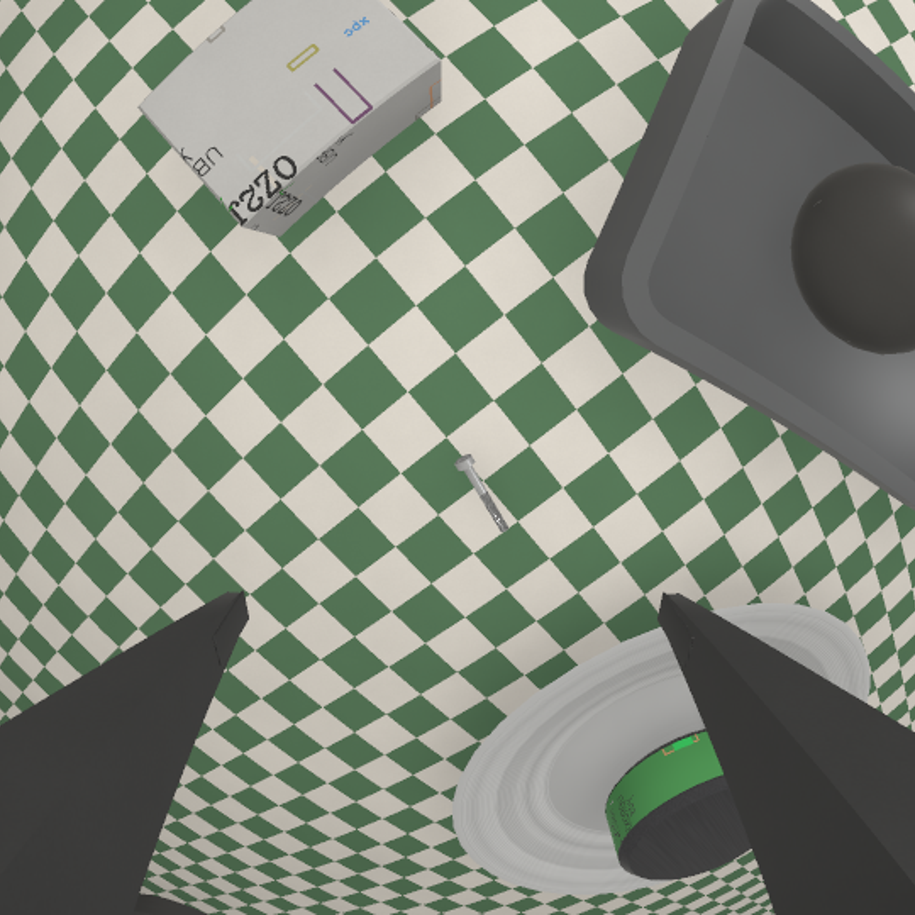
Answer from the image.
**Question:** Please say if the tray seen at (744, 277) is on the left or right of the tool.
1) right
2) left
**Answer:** 1

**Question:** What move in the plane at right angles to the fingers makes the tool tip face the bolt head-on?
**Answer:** right by 0.8 cm, then up by 1.7 cm

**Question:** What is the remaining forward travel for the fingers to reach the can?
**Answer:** 0.8 cm

